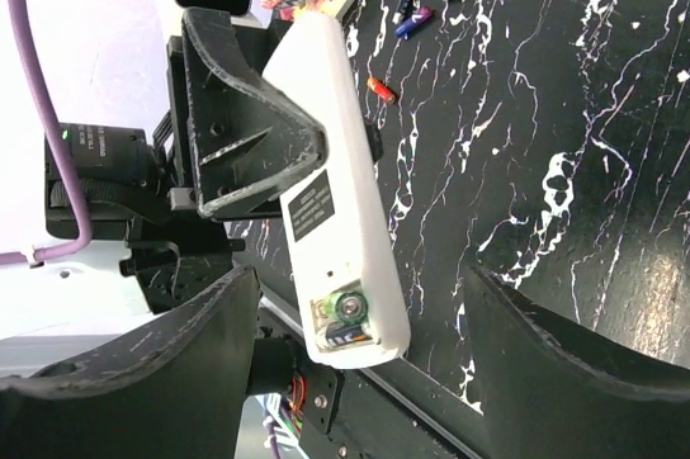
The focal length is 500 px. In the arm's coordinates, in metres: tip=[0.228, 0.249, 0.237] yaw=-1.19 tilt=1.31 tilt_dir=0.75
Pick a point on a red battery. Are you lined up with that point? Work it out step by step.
Red battery: at (383, 90)
Going straight down, the gripper lands at: (680, 304)
Error right in the image: about -0.231 m
Error up in the image: about 0.226 m
Image right, in the arm's axes = (cos(yaw), sin(yaw)) = (cos(-1.19), sin(-1.19)) = (0.372, -0.928)
Image up, in the arm's axes = (-sin(yaw), cos(yaw)) = (0.928, 0.372)
Move = error right * image right + error up * image up = -0.231 * (0.372, -0.928) + 0.226 * (0.928, 0.372) = (0.124, 0.298) m
Target = tip + move = (0.228, 0.249) + (0.124, 0.298) = (0.352, 0.547) m
Length of the move = sqrt(0.124^2 + 0.298^2) = 0.323 m
Lined up (within 0.02 m)? 0.323 >= 0.02, so no
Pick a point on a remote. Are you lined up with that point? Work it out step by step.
Remote: at (339, 185)
Going straight down, the gripper lands at: (680, 304)
Error right in the image: about -0.016 m
Error up in the image: about 0.035 m
Image right, in the arm's axes = (cos(yaw), sin(yaw)) = (cos(-1.19), sin(-1.19)) = (0.372, -0.928)
Image up, in the arm's axes = (-sin(yaw), cos(yaw)) = (0.928, 0.372)
Move = error right * image right + error up * image up = -0.016 * (0.372, -0.928) + 0.035 * (0.928, 0.372) = (0.027, 0.028) m
Target = tip + move = (0.228, 0.249) + (0.027, 0.028) = (0.255, 0.277) m
Length of the move = sqrt(0.027^2 + 0.028^2) = 0.039 m
Lined up (within 0.02 m)? 0.039 >= 0.02, so no
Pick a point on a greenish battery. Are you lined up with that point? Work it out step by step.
Greenish battery: at (344, 311)
Going straight down, the gripper lands at: (680, 304)
Error right in the image: about -0.024 m
Error up in the image: about -0.008 m
Image right, in the arm's axes = (cos(yaw), sin(yaw)) = (cos(-1.19), sin(-1.19)) = (0.372, -0.928)
Image up, in the arm's axes = (-sin(yaw), cos(yaw)) = (0.928, 0.372)
Move = error right * image right + error up * image up = -0.024 * (0.372, -0.928) + (-0.008) * (0.928, 0.372) = (-0.016, 0.019) m
Target = tip + move = (0.228, 0.249) + (-0.016, 0.019) = (0.212, 0.268) m
Length of the move = sqrt((-0.016)^2 + 0.019^2) = 0.025 m
Lined up (within 0.02 m)? 0.025 >= 0.02, so no
